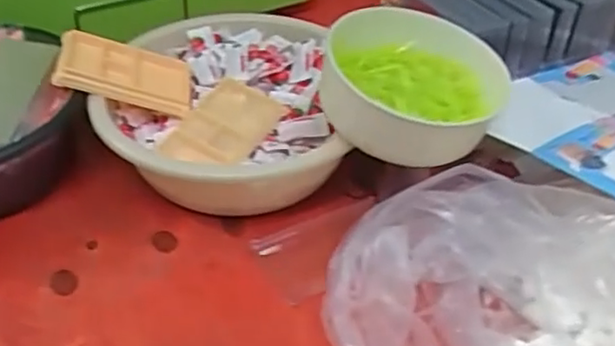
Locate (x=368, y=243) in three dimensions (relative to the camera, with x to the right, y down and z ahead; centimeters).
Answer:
(5.0, 5.8, 53.7)

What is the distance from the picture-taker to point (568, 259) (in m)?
0.538

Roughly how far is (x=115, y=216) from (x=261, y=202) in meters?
0.153

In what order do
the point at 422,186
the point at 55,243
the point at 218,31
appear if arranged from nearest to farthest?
the point at 422,186
the point at 55,243
the point at 218,31

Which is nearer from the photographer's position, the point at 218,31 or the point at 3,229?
the point at 3,229

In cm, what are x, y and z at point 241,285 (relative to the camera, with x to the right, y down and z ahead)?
(-5.9, 10.0, 56.7)

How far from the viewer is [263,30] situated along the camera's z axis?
749 mm

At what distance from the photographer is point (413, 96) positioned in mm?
578

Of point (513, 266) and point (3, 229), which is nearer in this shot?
point (513, 266)

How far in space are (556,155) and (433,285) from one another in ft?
0.511

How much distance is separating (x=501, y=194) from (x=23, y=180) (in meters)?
0.457

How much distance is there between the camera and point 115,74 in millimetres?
637

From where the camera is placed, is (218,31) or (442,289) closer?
(442,289)

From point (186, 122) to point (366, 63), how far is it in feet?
0.608

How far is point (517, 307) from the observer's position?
1.802 ft

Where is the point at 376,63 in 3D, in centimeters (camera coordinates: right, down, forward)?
(6.3, -10.0, 60.6)

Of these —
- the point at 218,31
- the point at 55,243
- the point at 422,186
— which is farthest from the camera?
the point at 218,31

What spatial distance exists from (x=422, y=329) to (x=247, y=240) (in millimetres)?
183

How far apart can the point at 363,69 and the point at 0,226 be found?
1.282 ft

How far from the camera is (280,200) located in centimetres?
60.1

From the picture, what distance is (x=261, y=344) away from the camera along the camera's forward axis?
0.521 metres

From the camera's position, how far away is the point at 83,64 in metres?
0.623

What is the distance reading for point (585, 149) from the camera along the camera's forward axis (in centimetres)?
59.9
